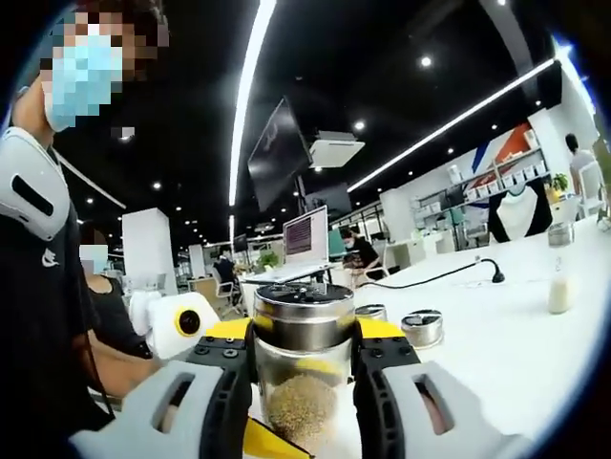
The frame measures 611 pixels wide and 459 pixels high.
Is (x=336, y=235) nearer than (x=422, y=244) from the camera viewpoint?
Yes

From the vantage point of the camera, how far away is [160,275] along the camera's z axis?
3215mm

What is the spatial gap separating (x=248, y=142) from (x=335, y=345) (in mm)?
3524

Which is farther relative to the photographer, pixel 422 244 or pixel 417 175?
pixel 417 175

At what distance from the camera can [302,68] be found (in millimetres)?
1844

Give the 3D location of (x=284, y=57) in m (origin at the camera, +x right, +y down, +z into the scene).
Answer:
(-0.213, -1.932, 1.651)

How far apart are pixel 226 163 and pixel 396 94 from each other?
3244mm

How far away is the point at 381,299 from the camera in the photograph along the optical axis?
1.730 ft

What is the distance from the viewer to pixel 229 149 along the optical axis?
10.299ft

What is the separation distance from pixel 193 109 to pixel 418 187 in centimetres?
547.6

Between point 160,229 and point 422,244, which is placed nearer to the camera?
point 422,244

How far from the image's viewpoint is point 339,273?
219.5cm

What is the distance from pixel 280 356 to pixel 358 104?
10.919 ft

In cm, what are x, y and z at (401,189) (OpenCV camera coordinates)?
(280.9, -114.5, 525.8)

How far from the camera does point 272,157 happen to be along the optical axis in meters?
0.91

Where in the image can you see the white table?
(516, 344)

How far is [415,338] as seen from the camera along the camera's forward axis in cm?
14.2

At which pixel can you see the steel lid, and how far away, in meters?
(302, 308), 0.080 meters

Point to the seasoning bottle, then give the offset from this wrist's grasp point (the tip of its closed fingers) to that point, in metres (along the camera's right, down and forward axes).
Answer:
(304, 368), offset (-0.011, 0.010, -0.049)

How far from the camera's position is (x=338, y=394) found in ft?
0.27
